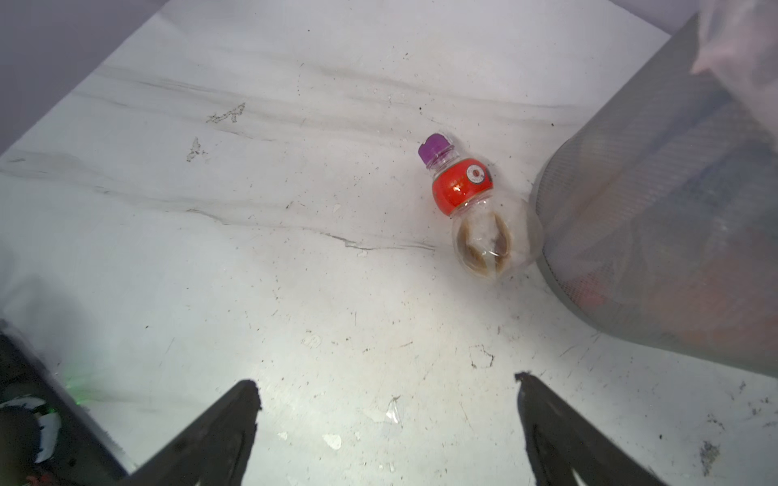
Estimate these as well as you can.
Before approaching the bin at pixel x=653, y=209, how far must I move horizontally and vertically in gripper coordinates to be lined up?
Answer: Right by 151 mm, then up by 31 mm.
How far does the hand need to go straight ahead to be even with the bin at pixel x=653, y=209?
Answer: Approximately 77 mm.
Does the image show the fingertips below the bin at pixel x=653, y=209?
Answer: Yes.
